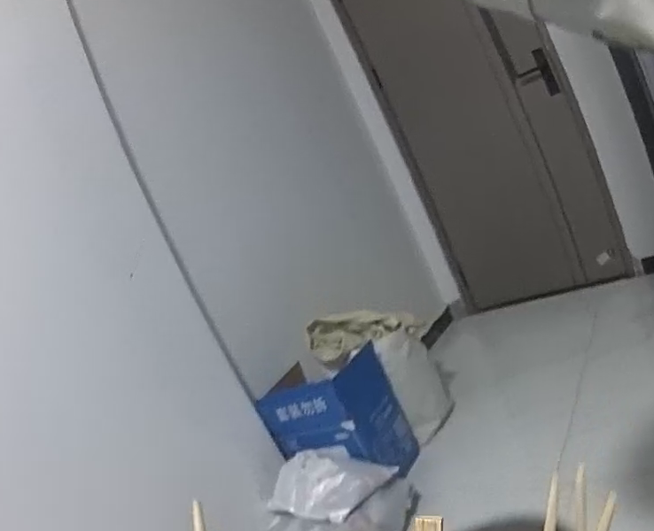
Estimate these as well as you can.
<question>Check: the surface at <653, 272> nearer than 4 ft to camera?</question>
<answer>Nope</answer>
<question>Could you work out the distance between the surface at <229, 306> and the surface at <653, 272>?</question>
<answer>~5.9 ft</answer>
<question>camera to the surface at <324, 129> distance pls</question>
<answer>~7.4 ft</answer>
<question>Need the farther of the surface at <514, 450> and the surface at <526, 319> from the camera.</question>
<answer>The surface at <526, 319></answer>
